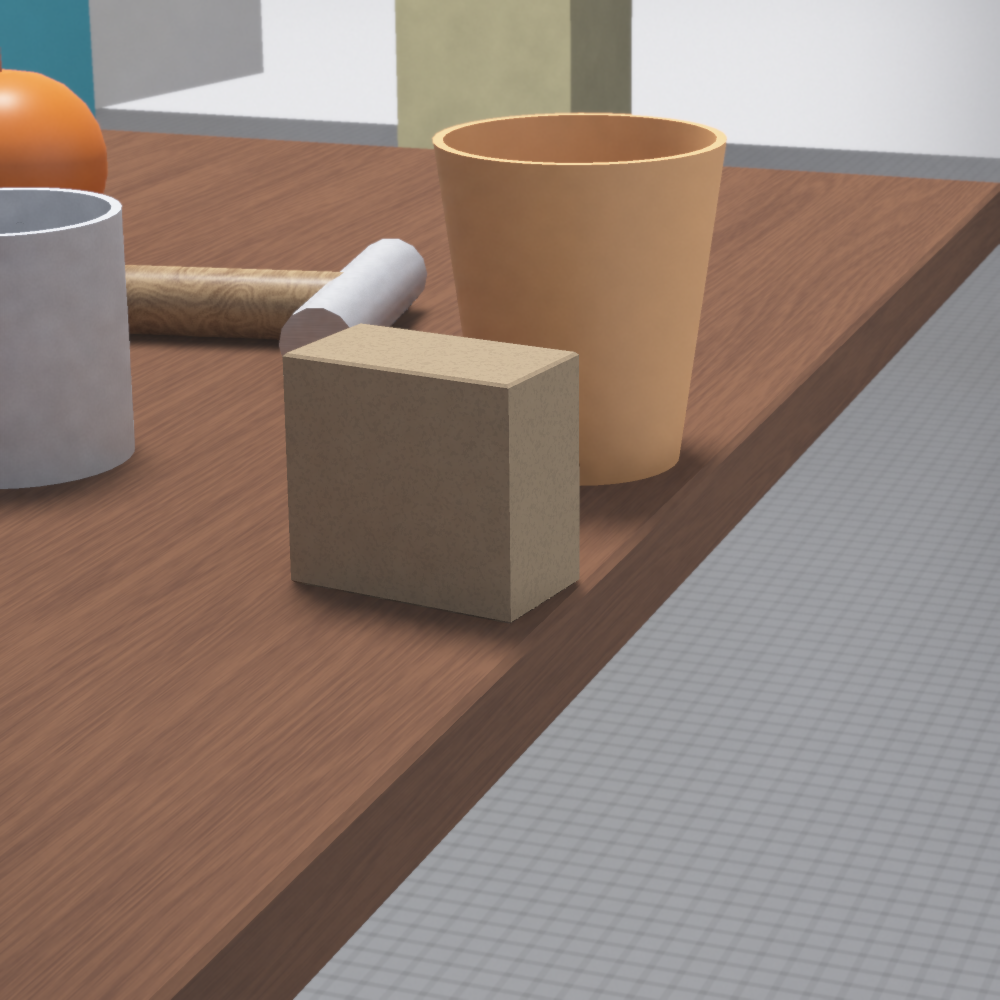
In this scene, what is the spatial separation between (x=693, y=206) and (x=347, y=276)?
20.1cm

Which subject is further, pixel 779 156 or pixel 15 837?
pixel 779 156

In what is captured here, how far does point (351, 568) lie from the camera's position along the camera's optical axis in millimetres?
674

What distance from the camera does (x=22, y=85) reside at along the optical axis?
3.389 ft

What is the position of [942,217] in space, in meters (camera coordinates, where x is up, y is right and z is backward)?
(0.123, 0.192, -1.124)

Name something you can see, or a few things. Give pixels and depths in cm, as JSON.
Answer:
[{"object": "mug", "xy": [62, 337], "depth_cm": 76.0}]

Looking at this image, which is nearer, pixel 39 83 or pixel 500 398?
pixel 500 398

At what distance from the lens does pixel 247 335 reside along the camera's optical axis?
3.034ft

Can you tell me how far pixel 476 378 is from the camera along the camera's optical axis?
25.22 inches

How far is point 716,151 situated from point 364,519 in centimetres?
16.3

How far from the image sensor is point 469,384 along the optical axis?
640 mm

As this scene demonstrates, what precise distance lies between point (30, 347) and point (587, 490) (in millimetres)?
168

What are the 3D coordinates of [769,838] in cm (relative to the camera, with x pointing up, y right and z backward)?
(-28.9, 23.0, -220.6)

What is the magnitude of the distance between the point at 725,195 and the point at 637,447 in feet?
1.425

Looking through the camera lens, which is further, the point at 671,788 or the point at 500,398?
the point at 671,788

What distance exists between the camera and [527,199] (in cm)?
72.9

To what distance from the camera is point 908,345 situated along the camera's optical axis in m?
3.780

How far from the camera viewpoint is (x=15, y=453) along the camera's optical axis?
76.4 centimetres
